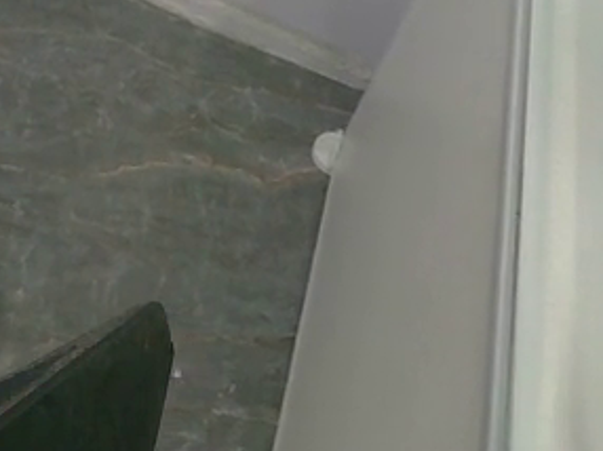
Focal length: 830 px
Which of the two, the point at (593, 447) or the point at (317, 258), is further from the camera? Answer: It would be the point at (317, 258).
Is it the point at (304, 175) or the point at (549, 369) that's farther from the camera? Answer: My answer is the point at (304, 175).
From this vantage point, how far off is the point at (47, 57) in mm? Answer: It's about 584 mm away.
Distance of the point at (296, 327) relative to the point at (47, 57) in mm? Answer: approx 251 mm
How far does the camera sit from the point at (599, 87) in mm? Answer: About 259 mm from the camera.
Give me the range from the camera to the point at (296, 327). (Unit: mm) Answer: It's 532 mm away.
